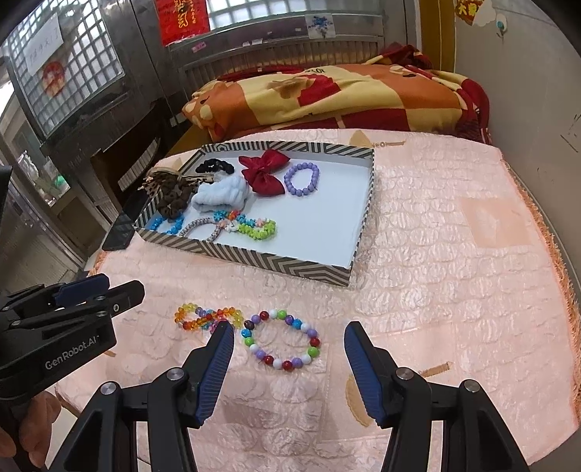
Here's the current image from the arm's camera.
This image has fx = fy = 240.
Operator: Please compare the surface at x=478, y=182 and the surface at x=402, y=235 and say which is nearer to the camera.
Robot: The surface at x=402, y=235.
Operator: Please compare the surface at x=433, y=225 and the surface at x=111, y=110 and say which is nearer to the camera.
Robot: The surface at x=433, y=225.
Operator: Please compare the surface at x=469, y=278 and the surface at x=202, y=220 and say which is nearer to the camera.
Robot: The surface at x=469, y=278.
Operator: Give the depth of the surface at x=142, y=158 relative to the camera.
Robot: ~22.6 inches.
